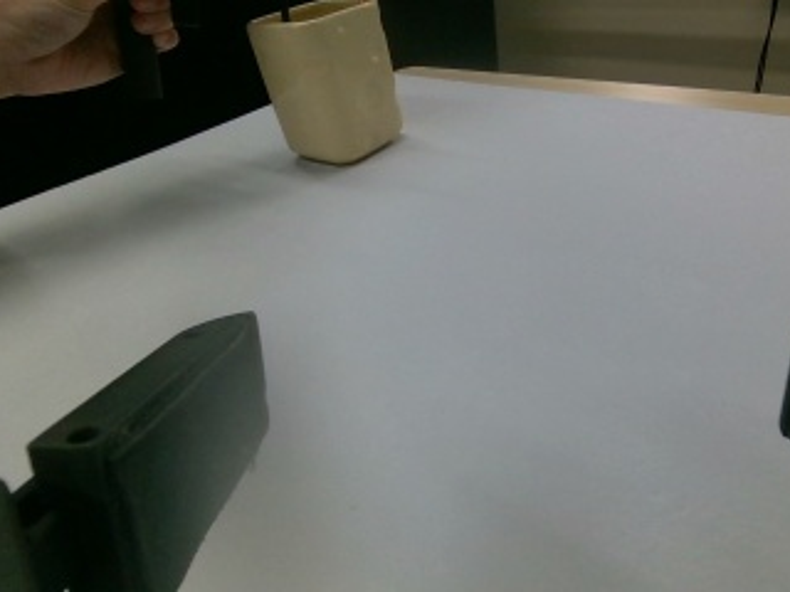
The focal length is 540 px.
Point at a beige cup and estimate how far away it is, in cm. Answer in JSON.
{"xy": [322, 55], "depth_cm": 38.4}
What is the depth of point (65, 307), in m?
0.328
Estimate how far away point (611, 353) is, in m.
0.226
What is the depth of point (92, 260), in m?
0.373
